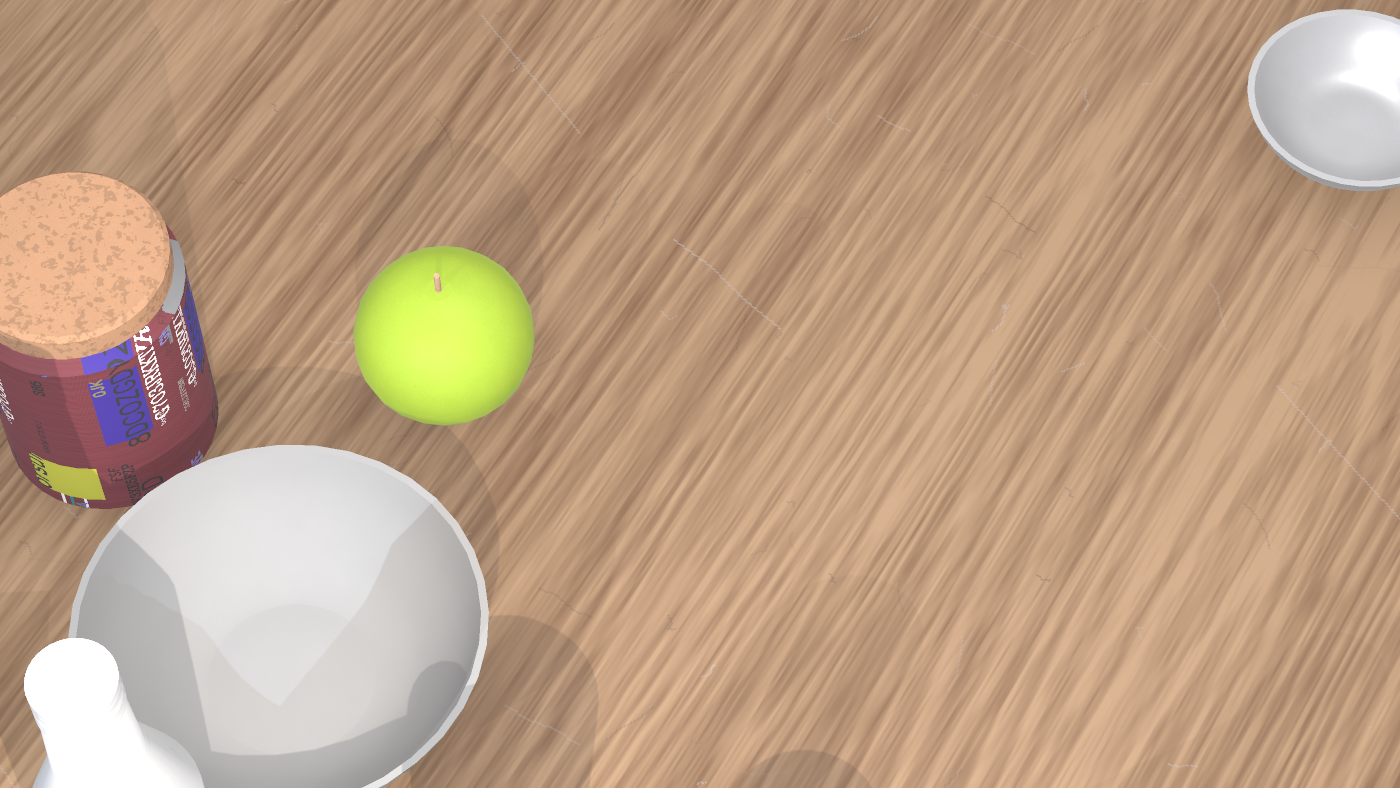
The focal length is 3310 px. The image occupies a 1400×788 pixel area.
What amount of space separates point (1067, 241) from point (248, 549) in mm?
374

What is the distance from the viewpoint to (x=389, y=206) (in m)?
1.430

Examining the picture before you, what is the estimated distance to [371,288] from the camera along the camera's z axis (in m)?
1.341

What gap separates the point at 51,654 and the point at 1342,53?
26.56 inches

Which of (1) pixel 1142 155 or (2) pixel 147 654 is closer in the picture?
(2) pixel 147 654

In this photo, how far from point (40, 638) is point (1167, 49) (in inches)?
21.88

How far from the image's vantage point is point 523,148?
56.94 inches

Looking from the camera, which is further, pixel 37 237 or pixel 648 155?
pixel 648 155

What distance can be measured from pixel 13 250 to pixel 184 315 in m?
0.070

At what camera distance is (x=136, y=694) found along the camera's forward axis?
4.218ft

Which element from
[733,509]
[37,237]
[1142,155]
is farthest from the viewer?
[1142,155]

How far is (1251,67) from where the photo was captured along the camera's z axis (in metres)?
1.434

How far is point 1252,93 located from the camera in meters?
1.427

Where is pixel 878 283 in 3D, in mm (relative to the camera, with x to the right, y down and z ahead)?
(76, -47, 1408)

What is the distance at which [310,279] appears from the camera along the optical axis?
55.52 inches

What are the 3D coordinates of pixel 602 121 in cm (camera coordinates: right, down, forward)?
(-4.3, -12.0, 145.4)

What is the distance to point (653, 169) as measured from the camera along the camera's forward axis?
1440 millimetres
